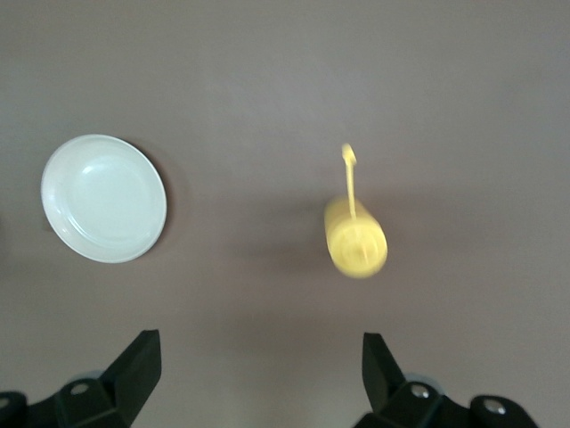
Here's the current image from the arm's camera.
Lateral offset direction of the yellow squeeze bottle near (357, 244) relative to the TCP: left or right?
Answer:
From what I can see, right.
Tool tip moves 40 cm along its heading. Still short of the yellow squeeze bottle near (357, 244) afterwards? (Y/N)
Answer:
N.
